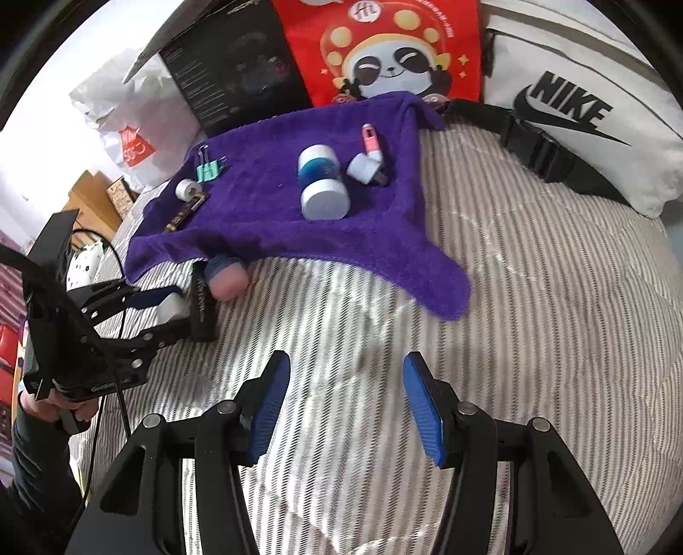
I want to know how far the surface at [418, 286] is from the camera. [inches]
6 inches
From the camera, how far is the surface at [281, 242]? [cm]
19 centimetres
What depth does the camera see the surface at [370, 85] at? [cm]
25 centimetres
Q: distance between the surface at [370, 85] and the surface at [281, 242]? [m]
0.24 metres
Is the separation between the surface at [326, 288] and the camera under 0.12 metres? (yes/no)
No
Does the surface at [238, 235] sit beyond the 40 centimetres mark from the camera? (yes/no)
No
